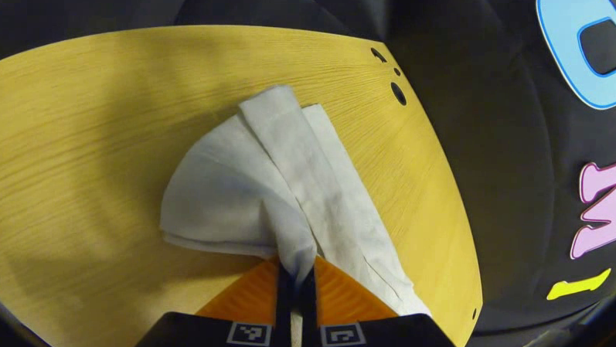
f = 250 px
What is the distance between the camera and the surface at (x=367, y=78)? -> Roughly 316 mm
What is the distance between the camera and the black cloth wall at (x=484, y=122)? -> Roughly 378 mm
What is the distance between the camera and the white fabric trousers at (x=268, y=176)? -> Roughly 149 mm
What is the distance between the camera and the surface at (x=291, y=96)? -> Roughly 180 mm
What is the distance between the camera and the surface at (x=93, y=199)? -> Roughly 85 mm
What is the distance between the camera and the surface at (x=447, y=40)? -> Roughly 334 mm
